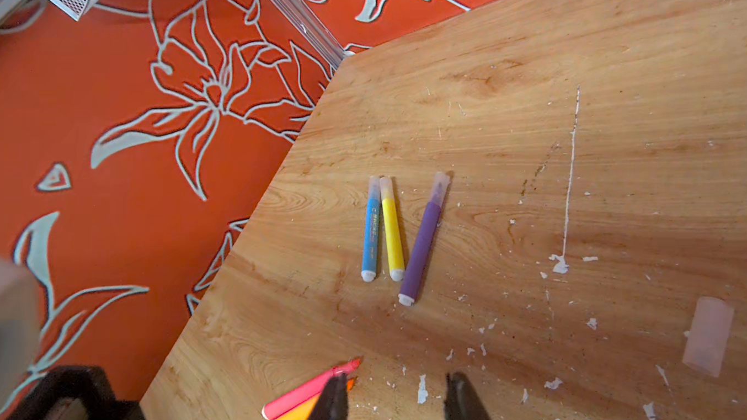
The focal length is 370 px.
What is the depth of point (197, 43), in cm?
66.4
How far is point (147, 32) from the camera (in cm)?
61.1
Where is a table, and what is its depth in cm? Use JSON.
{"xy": [684, 33], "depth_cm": 31.6}
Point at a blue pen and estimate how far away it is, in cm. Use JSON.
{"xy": [369, 234], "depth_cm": 41.7}
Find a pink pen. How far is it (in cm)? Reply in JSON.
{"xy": [303, 392], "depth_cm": 35.4}
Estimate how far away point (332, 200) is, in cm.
53.0
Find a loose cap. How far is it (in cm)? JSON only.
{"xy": [709, 336], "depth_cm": 19.7}
